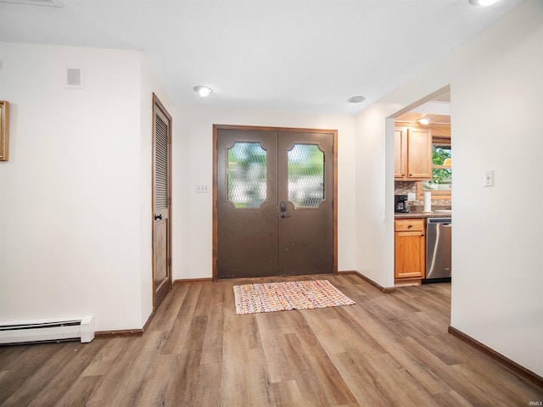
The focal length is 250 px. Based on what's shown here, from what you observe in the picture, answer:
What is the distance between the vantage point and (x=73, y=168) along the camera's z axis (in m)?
2.02

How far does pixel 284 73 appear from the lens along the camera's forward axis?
2.49 metres

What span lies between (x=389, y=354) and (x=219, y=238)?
2376mm

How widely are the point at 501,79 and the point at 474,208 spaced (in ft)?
2.97

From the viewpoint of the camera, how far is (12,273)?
6.49 ft

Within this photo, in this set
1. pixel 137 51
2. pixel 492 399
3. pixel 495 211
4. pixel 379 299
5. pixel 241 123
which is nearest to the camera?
pixel 492 399

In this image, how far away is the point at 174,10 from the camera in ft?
5.41

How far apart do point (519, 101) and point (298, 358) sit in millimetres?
2254

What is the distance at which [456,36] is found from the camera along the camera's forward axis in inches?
75.4

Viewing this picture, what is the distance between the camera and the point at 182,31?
6.12 feet

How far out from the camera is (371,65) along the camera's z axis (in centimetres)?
235

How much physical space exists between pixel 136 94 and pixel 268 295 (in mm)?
2410

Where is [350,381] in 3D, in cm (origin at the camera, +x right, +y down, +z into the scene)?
(49, 110, 157)

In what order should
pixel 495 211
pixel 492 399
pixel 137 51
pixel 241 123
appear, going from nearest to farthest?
pixel 492 399 → pixel 495 211 → pixel 137 51 → pixel 241 123

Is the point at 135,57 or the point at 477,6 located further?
the point at 135,57

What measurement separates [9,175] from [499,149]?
11.8ft

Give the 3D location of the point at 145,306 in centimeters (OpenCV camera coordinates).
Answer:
(-111, 91, 223)

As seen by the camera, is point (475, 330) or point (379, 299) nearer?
point (475, 330)

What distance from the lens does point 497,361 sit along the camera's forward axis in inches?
68.7

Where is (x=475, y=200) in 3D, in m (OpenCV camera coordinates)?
(1.55, -0.02, 1.93)

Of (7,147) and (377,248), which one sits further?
(377,248)

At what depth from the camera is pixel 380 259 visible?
3.19m

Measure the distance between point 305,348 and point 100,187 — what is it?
2.04 metres
